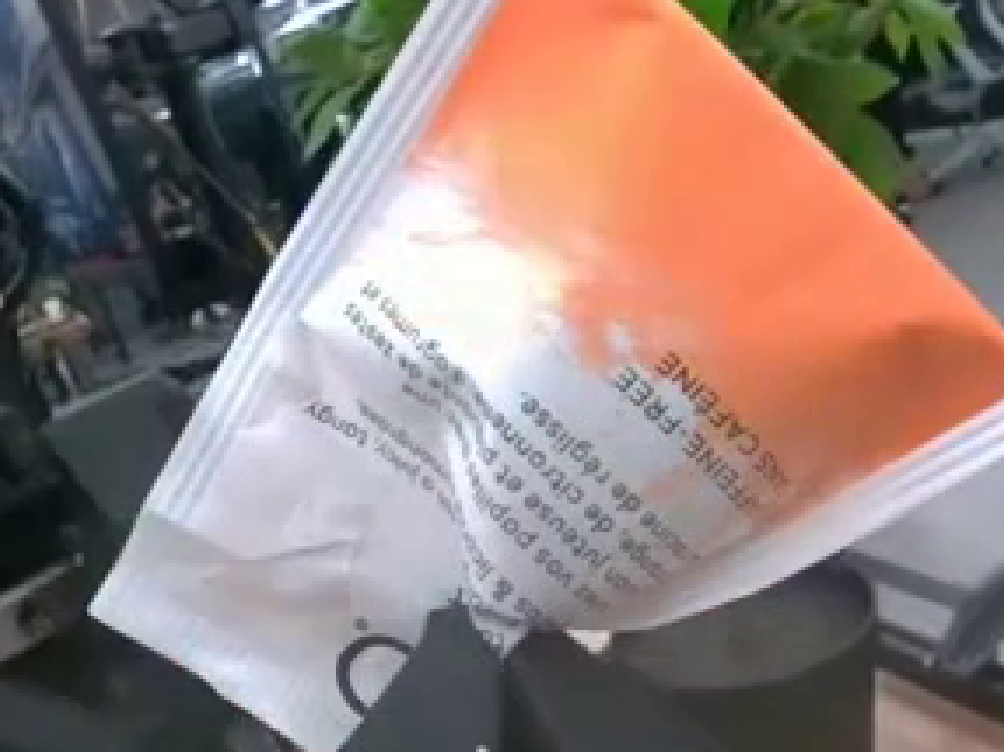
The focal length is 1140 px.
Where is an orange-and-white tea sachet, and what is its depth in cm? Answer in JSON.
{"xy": [638, 358], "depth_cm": 9.9}
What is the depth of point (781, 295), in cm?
9.5
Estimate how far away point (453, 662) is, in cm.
9.1
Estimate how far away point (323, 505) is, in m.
0.114
